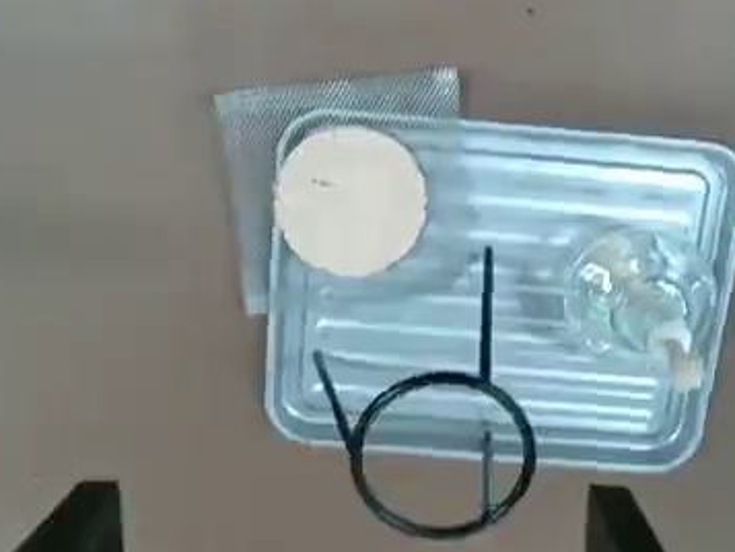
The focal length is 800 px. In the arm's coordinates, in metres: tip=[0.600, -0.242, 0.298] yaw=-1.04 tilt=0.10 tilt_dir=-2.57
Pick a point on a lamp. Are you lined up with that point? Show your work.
Lamp: at (631, 299)
Where the gripper would land: (394, 211)
Gap right in the image ≈ 0.134 m
Gap up in the image ≈ -0.053 m
Image right, in the arm's axes = (cos(yaw), sin(yaw)) = (cos(-1.04), sin(-1.04)) = (0.506, -0.862)
Image up, in the arm's axes = (-sin(yaw), cos(yaw)) = (0.862, 0.506)
Move = gap right * image right + gap up * image up = 0.134 * (0.506, -0.862) + (-0.053) * (0.862, 0.506) = (0.022, -0.142) m
Target = tip + move = (0.600, -0.242) + (0.022, -0.142) = (0.622, -0.384) m
Length of the move = sqrt(0.022^2 + (-0.142)^2) = 0.144 m
Lined up (within 0.02 m)? 0.144 >= 0.02, so no
